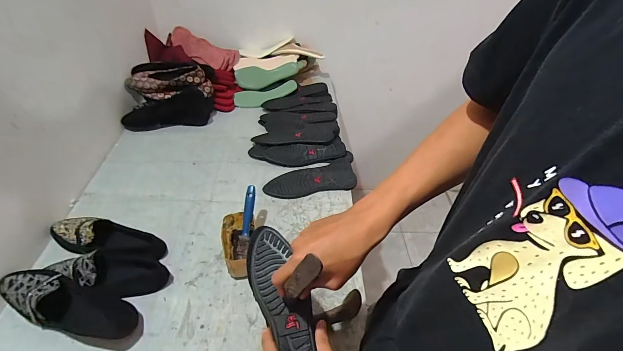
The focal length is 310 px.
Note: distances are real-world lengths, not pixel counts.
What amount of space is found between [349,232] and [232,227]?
0.401 m

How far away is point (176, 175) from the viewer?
83.7 cm

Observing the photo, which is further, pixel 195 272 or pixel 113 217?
pixel 113 217

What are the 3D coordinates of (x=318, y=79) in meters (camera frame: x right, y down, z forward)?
(0.028, -0.390, 1.256)

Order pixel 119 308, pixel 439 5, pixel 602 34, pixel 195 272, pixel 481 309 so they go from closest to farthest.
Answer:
pixel 602 34
pixel 481 309
pixel 119 308
pixel 195 272
pixel 439 5

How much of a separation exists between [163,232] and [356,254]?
0.514m

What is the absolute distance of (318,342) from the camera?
1.326ft

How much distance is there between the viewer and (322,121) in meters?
0.998

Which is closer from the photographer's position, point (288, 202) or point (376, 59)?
point (288, 202)

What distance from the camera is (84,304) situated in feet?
1.825

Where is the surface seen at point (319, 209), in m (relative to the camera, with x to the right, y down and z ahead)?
(0.020, 0.085, 0.777)

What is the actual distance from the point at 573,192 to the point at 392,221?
0.213m

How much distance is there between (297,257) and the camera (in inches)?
14.53

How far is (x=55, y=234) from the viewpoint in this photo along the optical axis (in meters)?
0.655

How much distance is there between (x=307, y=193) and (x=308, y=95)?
0.452 meters

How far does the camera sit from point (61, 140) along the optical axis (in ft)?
2.349

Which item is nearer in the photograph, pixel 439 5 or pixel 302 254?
pixel 302 254

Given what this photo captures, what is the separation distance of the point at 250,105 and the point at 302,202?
0.468 m

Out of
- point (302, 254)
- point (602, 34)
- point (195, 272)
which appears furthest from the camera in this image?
point (195, 272)

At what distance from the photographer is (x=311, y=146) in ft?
2.926

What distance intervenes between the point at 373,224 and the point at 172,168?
0.668 meters

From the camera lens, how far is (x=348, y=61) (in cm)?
125.6

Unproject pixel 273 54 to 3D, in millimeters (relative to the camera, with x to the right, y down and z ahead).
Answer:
(-147, -467, 1196)
